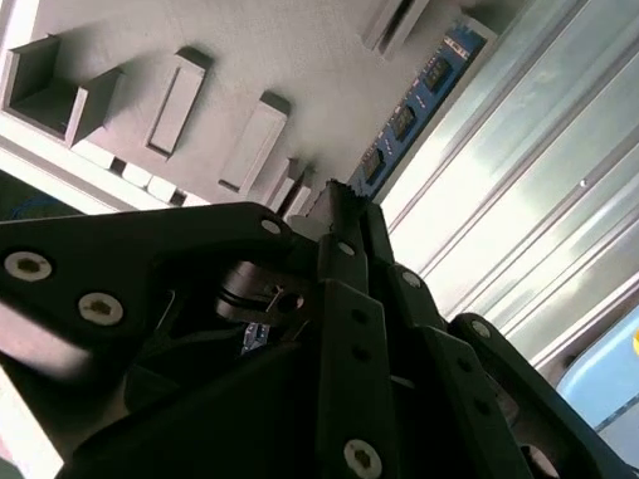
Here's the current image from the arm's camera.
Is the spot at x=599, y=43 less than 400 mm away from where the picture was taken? Yes
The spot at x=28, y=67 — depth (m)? Roughly 0.239 m.
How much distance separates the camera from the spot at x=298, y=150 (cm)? Around 28.4 cm.
